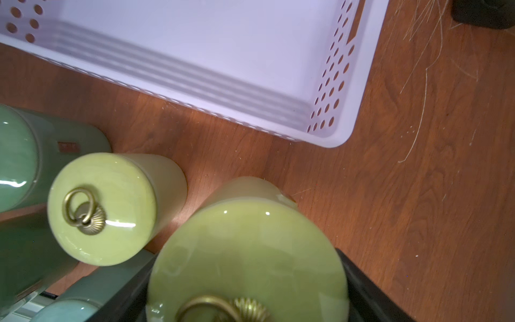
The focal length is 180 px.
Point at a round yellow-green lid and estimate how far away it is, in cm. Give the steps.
Pixel: (118, 185)
Edges: (102, 153), (102, 265)
Span in the image = 265 - 153 = 112 px
Physical span ~ 7.4 cm
Distance = focal length * physical span / span in the image = 180 * 7.4 / 112 = 11.9 cm
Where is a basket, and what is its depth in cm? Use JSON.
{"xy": [267, 64], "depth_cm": 21.4}
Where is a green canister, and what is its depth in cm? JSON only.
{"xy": [41, 141], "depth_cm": 14.0}
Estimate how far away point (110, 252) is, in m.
0.13
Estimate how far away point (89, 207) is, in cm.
11.6
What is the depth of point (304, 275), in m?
0.07
